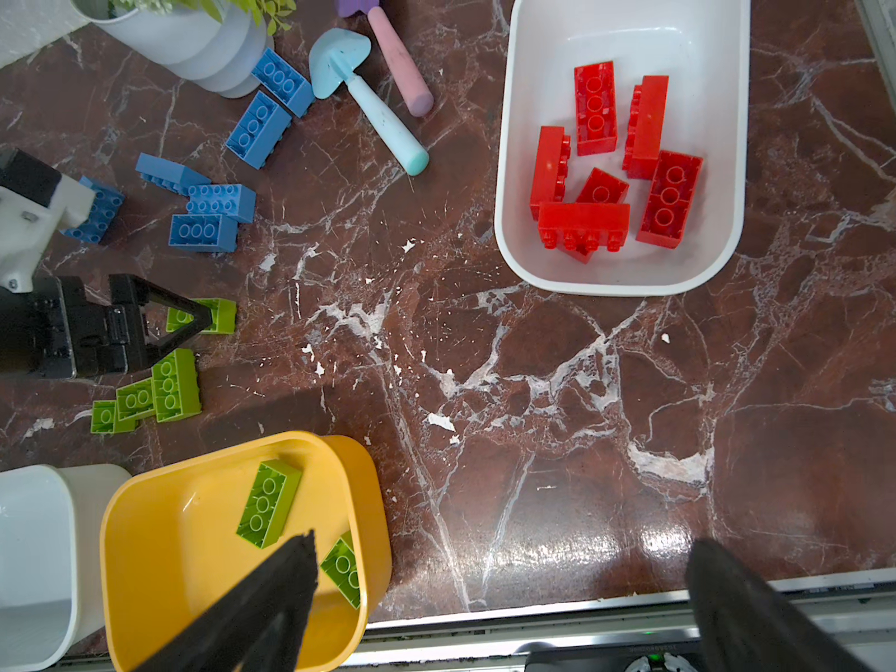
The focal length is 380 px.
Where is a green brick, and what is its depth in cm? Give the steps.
Location: (276, 481)
Opposite edges: (248, 496), (288, 510)
Size in pixels = √((288 - 248)² + (510 - 496)²) = 42 px
True size ≈ 3.7 cm
Distance = focal length · true size / size in pixels = 380 · 3.7 / 42 = 33.5 cm
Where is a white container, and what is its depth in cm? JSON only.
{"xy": [680, 38], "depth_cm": 31.9}
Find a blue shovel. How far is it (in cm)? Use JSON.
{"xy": [340, 52], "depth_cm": 36.6}
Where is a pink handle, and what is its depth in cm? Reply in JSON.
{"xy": [404, 68], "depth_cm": 35.2}
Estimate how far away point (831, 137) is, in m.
0.294
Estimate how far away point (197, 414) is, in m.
0.389
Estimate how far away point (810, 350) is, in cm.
28.3
